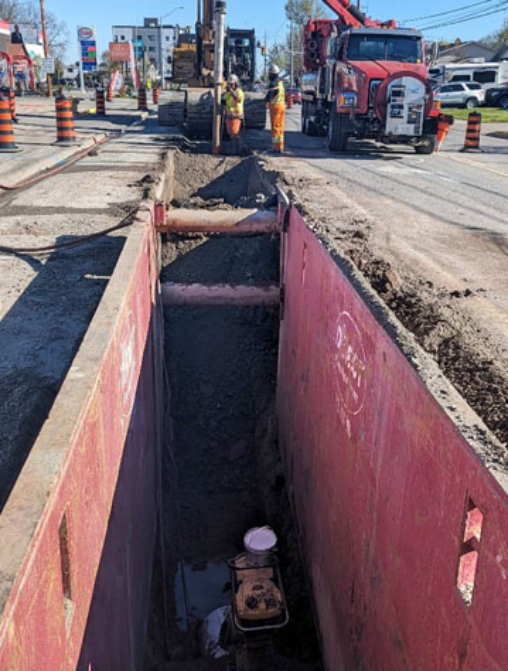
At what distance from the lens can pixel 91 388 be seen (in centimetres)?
428

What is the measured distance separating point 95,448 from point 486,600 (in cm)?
224

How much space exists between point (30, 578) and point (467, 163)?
57.7 ft

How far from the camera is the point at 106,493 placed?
4.60 m

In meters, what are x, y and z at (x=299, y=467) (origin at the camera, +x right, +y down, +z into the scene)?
(0.42, 1.22, 7.39)

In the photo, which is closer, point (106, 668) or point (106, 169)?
point (106, 668)

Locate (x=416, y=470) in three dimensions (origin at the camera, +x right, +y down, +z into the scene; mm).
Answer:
(763, 634, 3725)

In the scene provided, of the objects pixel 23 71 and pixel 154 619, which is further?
pixel 23 71

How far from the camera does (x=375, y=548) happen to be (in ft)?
14.6

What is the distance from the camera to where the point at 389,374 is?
434 centimetres

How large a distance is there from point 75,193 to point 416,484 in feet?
35.1

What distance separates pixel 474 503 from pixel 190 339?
8065 millimetres

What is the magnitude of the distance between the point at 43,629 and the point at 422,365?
7.14ft

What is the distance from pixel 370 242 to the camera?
9086 mm

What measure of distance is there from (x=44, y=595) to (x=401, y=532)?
1.79m

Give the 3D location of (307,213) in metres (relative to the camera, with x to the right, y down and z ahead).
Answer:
(0.67, -1.51, 9.94)

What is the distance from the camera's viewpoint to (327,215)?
418 inches

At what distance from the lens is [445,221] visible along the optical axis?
10839 millimetres

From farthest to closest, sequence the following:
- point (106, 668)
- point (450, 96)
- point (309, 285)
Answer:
point (450, 96) → point (309, 285) → point (106, 668)

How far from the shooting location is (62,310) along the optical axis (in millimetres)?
7198

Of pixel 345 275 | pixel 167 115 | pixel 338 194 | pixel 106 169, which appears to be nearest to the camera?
pixel 345 275

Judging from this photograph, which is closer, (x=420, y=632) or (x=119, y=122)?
(x=420, y=632)
